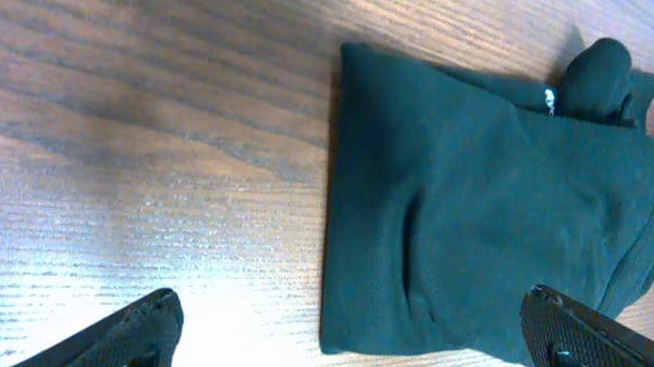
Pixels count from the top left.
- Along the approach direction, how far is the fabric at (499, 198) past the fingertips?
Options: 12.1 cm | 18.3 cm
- 12.1 cm
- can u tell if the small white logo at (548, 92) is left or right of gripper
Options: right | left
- right
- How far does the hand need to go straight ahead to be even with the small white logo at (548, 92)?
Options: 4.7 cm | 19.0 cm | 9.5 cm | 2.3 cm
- 19.0 cm
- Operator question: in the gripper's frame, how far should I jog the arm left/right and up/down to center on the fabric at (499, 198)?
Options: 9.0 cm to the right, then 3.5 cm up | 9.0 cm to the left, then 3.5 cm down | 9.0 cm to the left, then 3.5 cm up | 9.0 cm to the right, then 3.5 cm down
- 9.0 cm to the right, then 3.5 cm down
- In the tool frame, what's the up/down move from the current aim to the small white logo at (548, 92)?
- 1.3 cm up
